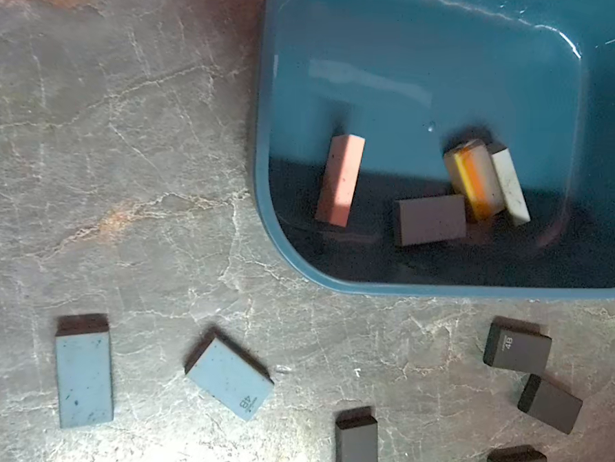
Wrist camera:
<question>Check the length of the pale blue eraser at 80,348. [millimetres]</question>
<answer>Probably 45 mm.</answer>
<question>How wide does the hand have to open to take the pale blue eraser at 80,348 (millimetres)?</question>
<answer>Around 24 mm across.</answer>
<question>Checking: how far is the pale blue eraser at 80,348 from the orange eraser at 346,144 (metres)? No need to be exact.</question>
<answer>0.16 m or so.</answer>
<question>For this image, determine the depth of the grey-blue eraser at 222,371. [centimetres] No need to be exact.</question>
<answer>Approximately 25 cm.</answer>
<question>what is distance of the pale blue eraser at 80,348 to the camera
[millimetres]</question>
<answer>Roughly 226 mm from the viewpoint.</answer>
